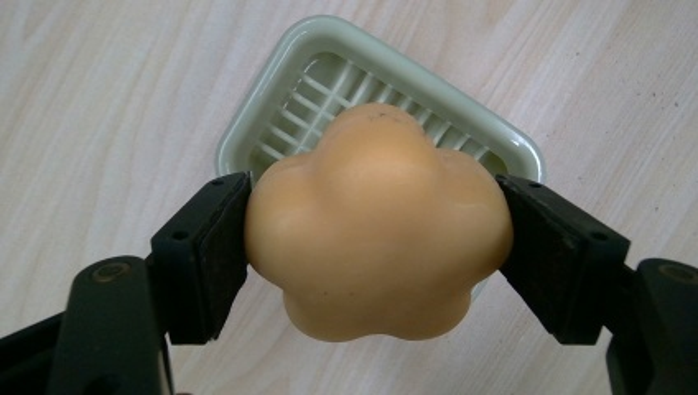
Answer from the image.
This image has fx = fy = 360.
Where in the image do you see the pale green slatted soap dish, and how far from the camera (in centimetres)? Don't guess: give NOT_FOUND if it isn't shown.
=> <283, 61>, 14.4 centimetres
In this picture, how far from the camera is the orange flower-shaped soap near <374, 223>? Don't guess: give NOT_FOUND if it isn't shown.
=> About 6.8 centimetres.
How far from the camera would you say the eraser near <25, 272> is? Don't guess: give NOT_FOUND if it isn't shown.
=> NOT_FOUND
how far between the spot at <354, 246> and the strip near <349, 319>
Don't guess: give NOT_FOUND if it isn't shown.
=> NOT_FOUND
